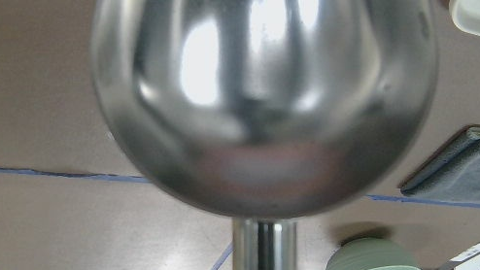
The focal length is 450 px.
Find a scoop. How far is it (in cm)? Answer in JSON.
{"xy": [264, 56], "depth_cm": 8.6}
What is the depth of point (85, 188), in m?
0.456
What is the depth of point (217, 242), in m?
0.593
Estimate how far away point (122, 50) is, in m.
0.098
